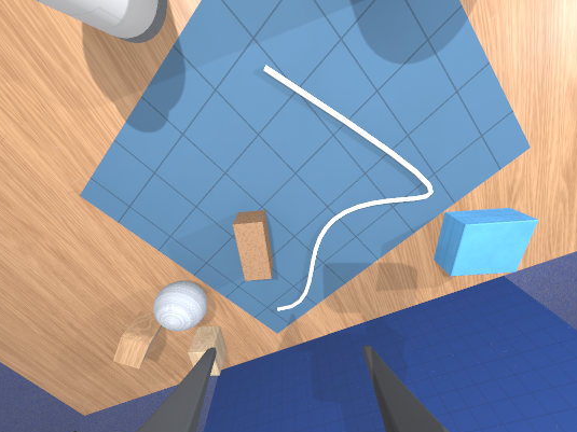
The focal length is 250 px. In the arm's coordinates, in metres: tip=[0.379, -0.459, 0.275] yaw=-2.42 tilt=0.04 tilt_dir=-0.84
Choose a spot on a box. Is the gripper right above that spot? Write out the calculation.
Box: at (253, 245)
Going straight down, the gripper lands at: (287, 206)
Error right in the picture: about -0.034 m
Error up in the picture: about -0.026 m
Picture right, in the arm's axes = (cos(yaw), sin(yaw)) = (cos(-2.42), sin(-2.42)) = (-0.751, -0.661)
Picture up, in the arm's axes = (-sin(yaw), cos(yaw)) = (0.661, -0.751)
Move = error right * picture right + error up * picture up = -0.034 * (-0.751, -0.661) + (-0.026) * (0.661, -0.751) = (0.008, 0.042) m
New position = tip + move = (0.379, -0.459) + (0.008, 0.042) = (0.387, -0.417) m
Length of the move = sqrt(0.008^2 + 0.042^2) = 0.043 m
Lined up (within 0.02 m)? 0.043 >= 0.02, so no
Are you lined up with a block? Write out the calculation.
Block: at (205, 342)
Going straight down, the gripper lands at: (287, 206)
Error right in the picture: about -0.108 m
Error up in the picture: about -0.170 m
Picture right, in the arm's axes = (cos(yaw), sin(yaw)) = (cos(-2.42), sin(-2.42)) = (-0.751, -0.661)
Picture up, in the arm's axes = (-sin(yaw), cos(yaw)) = (0.661, -0.751)
Move = error right * picture right + error up * picture up = -0.108 * (-0.751, -0.661) + (-0.170) * (0.661, -0.751) = (-0.031, 0.199) m
New position = tip + move = (0.379, -0.459) + (-0.031, 0.199) = (0.348, -0.260) m
Length of the move = sqrt((-0.031)^2 + 0.199^2) = 0.201 m
Lined up (within 0.02 m)? 0.201 >= 0.02, so no
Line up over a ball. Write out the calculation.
Ball: at (180, 306)
Going straight down, the gripper lands at: (287, 206)
Error right in the picture: about -0.114 m
Error up in the picture: about -0.090 m
Picture right, in the arm's axes = (cos(yaw), sin(yaw)) = (cos(-2.42), sin(-2.42)) = (-0.751, -0.661)
Picture up, in the arm's axes = (-sin(yaw), cos(yaw)) = (0.661, -0.751)
Move = error right * picture right + error up * picture up = -0.114 * (-0.751, -0.661) + (-0.090) * (0.661, -0.751) = (0.026, 0.143) m
New position = tip + move = (0.379, -0.459) + (0.026, 0.143) = (0.405, -0.316) m
Length of the move = sqrt(0.026^2 + 0.143^2) = 0.145 m
Already lined up (within 0.02 m)? 0.145 >= 0.02, so no
